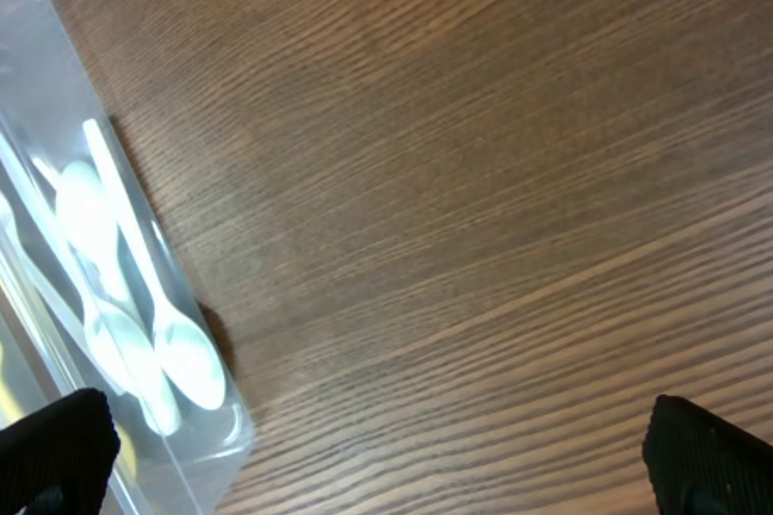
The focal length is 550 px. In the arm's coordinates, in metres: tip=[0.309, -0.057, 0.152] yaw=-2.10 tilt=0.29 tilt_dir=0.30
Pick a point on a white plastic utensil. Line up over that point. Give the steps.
White plastic utensil: pixel (186, 349)
Where the gripper would land: (459, 212)
Gap right in the image ≈ -0.144 m
Gap up in the image ≈ -0.084 m
Image right, in the arm's axes = (cos(yaw), sin(yaw)) = (cos(-2.10), sin(-2.10)) = (-0.505, -0.863)
Image up, in the arm's axes = (-sin(yaw), cos(yaw)) = (0.863, -0.505)
Move = gap right × image right + gap up × image up = -0.144 × (-0.505, -0.863) + (-0.084) × (0.863, -0.505) = (0.000, 0.167) m
New position = tip + move = (0.309, -0.057) + (0.000, 0.167) = (0.309, 0.110) m
Length of the move = √(0.000² + 0.167²) = 0.167 m
Lined up before moving (within 0.02 m)? 0.167 ≥ 0.02, so no
